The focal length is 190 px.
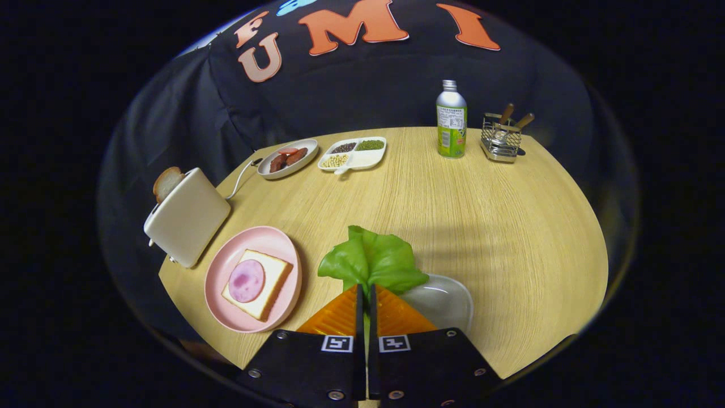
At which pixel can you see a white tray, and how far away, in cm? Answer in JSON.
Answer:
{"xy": [448, 300], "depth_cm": 15.5}

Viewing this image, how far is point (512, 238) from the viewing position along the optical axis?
0.197 m

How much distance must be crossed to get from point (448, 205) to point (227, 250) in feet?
1.254

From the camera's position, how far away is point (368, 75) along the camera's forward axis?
46.4 centimetres

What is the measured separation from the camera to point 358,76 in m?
0.475

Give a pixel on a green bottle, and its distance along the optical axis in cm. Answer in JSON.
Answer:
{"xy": [451, 119], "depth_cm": 27.0}

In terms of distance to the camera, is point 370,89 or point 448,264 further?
point 370,89

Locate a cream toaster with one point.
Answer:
(190, 218)

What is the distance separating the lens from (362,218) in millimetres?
287

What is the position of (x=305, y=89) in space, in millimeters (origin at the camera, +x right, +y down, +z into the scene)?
(-258, -575, 572)

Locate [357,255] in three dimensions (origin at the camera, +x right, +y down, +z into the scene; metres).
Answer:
(-0.010, 0.043, 0.153)

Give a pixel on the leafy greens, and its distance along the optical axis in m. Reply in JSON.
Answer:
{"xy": [374, 261], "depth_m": 0.156}

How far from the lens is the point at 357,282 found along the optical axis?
0.459 ft

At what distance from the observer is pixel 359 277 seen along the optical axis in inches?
5.59

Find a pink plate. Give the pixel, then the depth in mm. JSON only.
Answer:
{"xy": [226, 266], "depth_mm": 241}

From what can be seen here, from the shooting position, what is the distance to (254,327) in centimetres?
16.1

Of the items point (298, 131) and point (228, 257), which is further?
point (298, 131)

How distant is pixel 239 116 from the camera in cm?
77.2

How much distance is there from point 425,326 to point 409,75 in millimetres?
671

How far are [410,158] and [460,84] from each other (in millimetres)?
381

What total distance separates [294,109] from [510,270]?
0.961 meters

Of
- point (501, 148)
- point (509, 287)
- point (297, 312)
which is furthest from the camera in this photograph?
point (501, 148)
